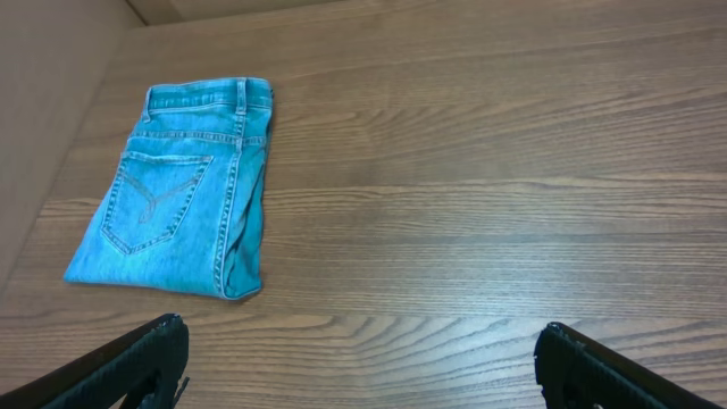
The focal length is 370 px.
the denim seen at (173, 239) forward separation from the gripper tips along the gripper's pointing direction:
30.8 cm
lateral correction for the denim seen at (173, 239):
left
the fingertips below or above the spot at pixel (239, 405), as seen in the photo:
above
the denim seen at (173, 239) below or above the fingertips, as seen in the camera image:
above
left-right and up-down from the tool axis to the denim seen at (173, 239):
23.0 cm to the left / 15.8 cm down
